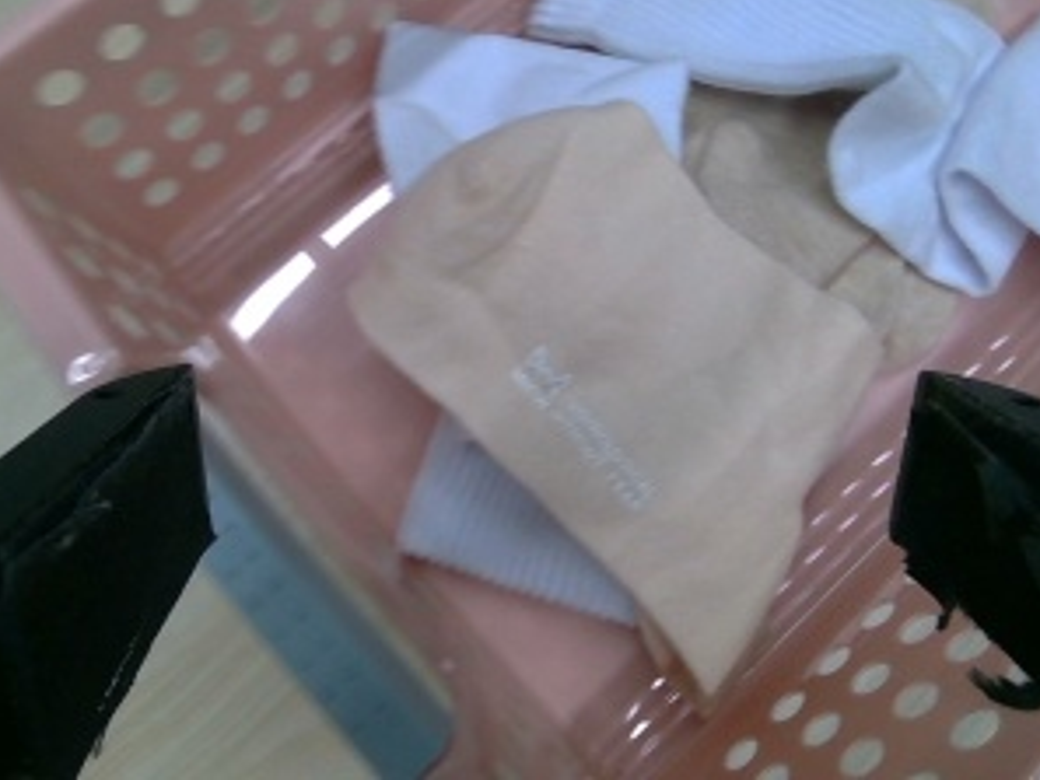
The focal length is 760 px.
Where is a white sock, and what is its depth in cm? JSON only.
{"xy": [460, 82], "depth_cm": 20.0}
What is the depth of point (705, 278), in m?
0.179
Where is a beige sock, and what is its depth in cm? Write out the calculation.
Location: (635, 358)
Edges: (455, 155), (801, 531)
Size in pixels = sqrt((801 - 455)**2 + (531 - 155)**2) = 511 px
True size ~ 11.5 cm
Depth = focal length * true size / size in pixels = 760 * 11.5 / 511 = 17.1 cm
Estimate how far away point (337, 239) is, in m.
0.213
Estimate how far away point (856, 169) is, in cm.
18.9
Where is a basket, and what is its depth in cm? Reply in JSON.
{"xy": [152, 148], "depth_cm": 17.9}
